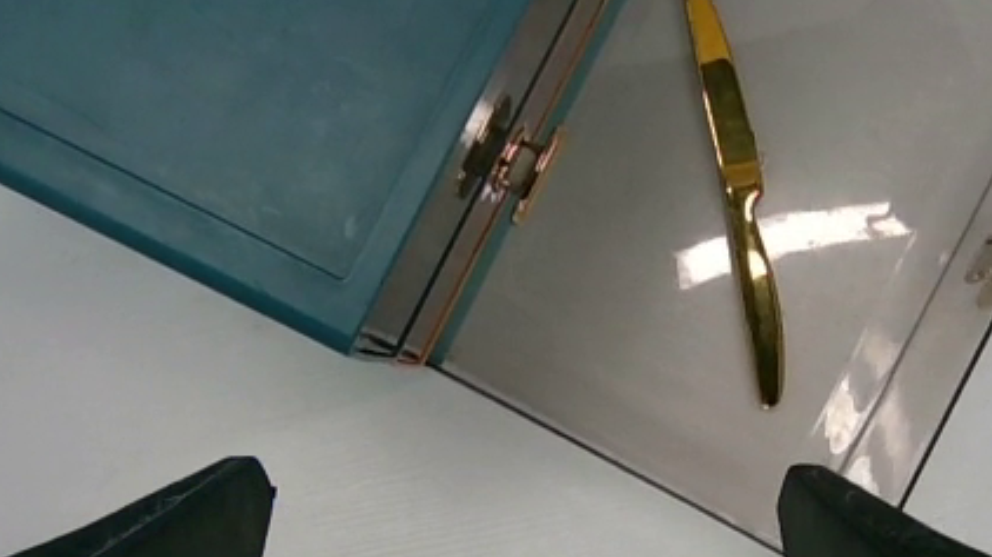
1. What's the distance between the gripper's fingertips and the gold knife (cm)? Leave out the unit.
33.0
